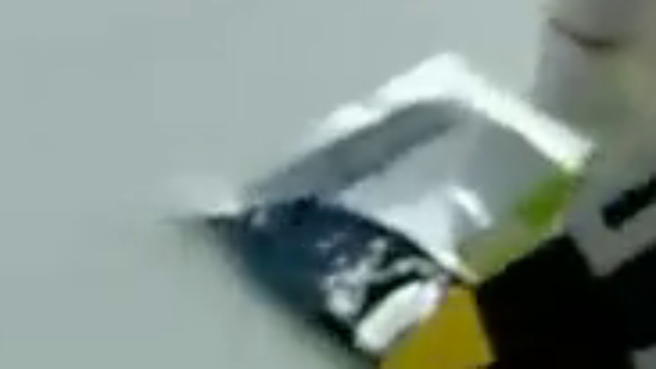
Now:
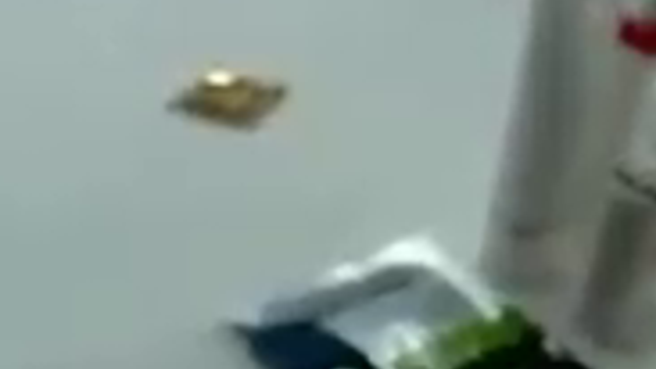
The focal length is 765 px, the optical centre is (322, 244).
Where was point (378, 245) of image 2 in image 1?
[386, 75]
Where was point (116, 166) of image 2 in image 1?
[4, 4]
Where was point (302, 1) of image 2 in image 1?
out of view
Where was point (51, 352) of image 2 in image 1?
out of view
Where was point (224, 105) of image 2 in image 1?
out of view
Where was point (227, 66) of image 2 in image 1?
out of view
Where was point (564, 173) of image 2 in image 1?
out of view
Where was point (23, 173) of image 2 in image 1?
out of view
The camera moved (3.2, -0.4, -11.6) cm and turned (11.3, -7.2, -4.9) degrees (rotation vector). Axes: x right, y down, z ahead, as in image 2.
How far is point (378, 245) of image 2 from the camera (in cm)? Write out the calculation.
Same point in image 1: (386, 75)
Lens distortion: small
Corrected for the turn = (386, 75) rotated by (-11.3, 7.2, 4.9) degrees = (490, 237)
Disparity in x = 490 - 378 = 112 px
Pixels from centre = 490 - 322 = 168 px
Depth = (focal length * move right - pixels from centre * move ahead) / disparity = (765 * 3.2 - 168 * (-11.6)) / 112 = (2448 - (-1948.8)) / 112 = 4396.8 / 112 = 39.3 cm
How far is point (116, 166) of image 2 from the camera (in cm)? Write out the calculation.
Same point in image 1: (4, 4)
Lens distortion: too large to triangulate
Depth ≈ 42.8 cm
